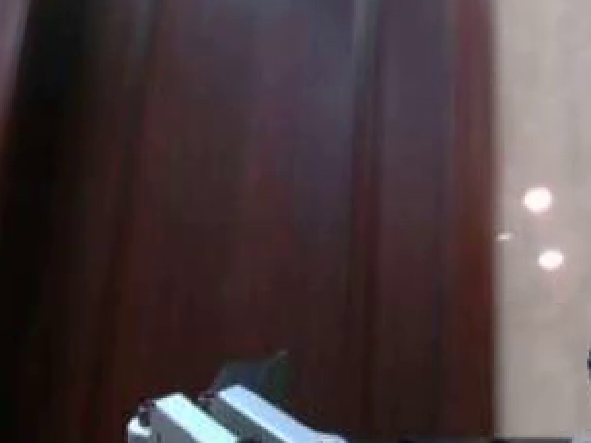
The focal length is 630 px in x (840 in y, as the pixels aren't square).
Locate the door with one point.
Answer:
(265, 131)

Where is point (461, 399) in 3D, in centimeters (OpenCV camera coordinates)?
(18.7, 14.9, 69.5)

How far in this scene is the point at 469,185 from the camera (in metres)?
0.737

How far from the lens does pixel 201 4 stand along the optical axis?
43.34 inches

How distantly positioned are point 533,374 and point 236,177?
509mm

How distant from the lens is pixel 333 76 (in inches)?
38.14

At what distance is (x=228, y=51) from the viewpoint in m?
1.058

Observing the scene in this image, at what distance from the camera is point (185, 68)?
108.3 centimetres

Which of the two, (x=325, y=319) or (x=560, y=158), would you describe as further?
(x=325, y=319)

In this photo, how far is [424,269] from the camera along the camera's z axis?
84.6 cm

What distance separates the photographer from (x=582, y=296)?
683 mm

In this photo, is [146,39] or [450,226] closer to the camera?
[450,226]

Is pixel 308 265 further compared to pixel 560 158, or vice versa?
pixel 308 265

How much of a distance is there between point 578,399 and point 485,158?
0.763 ft

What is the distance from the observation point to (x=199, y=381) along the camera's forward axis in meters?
0.950

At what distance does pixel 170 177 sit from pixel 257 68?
190mm

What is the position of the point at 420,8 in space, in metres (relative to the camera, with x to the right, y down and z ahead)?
(0.191, -0.244, 0.928)

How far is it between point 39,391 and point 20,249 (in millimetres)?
166
